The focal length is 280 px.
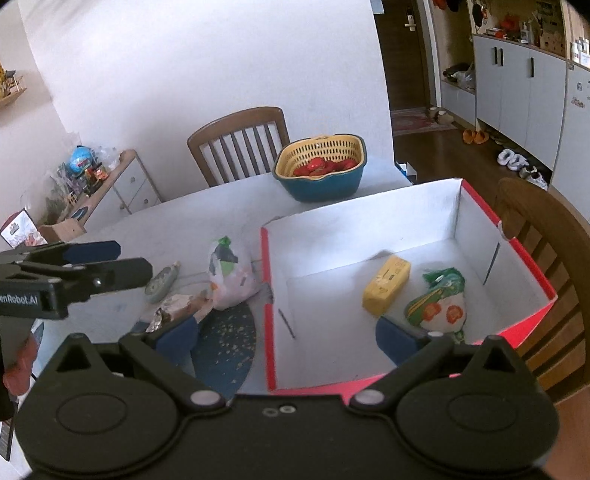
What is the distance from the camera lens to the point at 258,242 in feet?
1.641

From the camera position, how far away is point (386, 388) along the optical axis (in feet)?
0.197

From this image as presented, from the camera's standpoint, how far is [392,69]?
2.413 metres

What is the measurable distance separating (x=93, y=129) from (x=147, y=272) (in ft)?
4.880

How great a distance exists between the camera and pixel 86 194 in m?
1.002

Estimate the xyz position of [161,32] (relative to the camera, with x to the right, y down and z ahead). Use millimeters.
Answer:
(-585, -939, 881)

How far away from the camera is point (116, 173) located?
3.585 feet

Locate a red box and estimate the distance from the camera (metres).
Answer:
(270, 315), 0.251 metres

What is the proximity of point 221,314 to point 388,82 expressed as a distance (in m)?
2.978

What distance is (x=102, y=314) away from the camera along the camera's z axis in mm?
460

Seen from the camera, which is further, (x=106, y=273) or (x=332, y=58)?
(x=332, y=58)

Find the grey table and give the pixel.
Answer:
[107,237]

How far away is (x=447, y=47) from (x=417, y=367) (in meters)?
3.268

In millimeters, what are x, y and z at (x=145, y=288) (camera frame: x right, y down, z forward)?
(-297, 93, 489)

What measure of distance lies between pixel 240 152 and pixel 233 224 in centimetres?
82.7

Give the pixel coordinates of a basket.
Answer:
(320, 181)

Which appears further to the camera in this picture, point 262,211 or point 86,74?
point 86,74

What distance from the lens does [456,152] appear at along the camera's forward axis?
77.87 inches

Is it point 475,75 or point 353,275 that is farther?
point 475,75

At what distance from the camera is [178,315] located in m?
0.359

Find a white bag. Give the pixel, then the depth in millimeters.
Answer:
[229, 276], 393 millimeters
